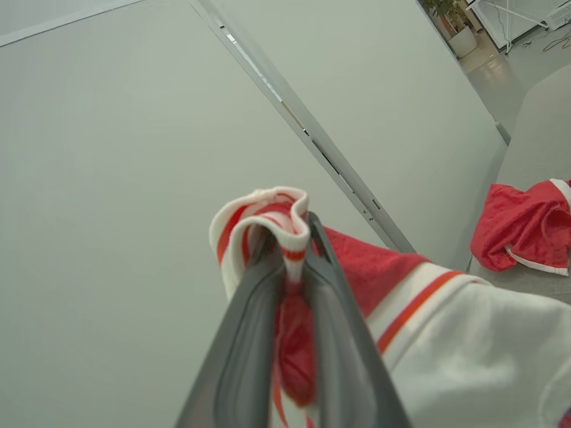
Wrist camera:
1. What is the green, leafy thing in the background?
It is a plant in a light-colored pot.
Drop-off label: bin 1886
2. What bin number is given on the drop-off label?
Bin 1886
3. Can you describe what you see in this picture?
My gripper is holding up a piece of red and white fabric in front of pale gray-green panels, with another red cloth with white trim lying on a gray surface to the right and a potted plant in the background.
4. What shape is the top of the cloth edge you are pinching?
It is folded over into a curved loop.
5. The spot at (x=525, y=228) — depth? Tell me briefly.
18.0 inches from the camera.
6. Find the depth of point (x=246, y=34). Tell me briefly.
That's 28.7 inches.
